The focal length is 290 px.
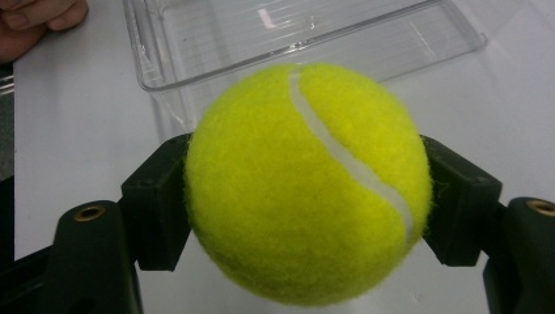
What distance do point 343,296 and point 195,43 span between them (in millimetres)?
245

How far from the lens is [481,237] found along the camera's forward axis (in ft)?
0.245

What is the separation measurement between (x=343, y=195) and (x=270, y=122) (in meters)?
0.023

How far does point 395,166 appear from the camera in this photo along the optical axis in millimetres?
66

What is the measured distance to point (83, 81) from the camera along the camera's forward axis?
248 millimetres

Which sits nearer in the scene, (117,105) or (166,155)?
(166,155)

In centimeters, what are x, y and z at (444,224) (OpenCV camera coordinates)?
(4.6, 1.9, 7.8)

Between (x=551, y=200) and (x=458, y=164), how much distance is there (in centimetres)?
17.5

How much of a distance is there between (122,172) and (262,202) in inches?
7.46

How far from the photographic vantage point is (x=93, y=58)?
25.7 centimetres

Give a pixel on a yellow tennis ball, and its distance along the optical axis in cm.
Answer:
[308,182], 6.2 cm

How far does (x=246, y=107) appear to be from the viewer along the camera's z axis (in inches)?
2.72

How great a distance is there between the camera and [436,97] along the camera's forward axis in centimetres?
22.1

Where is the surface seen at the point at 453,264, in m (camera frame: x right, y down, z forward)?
(0.049, 0.030, 0.079)

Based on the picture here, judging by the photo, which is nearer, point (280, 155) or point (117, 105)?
point (280, 155)

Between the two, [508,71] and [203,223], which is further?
[508,71]

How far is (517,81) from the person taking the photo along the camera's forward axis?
0.221 m

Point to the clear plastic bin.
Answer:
(282, 39)

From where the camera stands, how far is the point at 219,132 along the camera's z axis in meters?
0.070
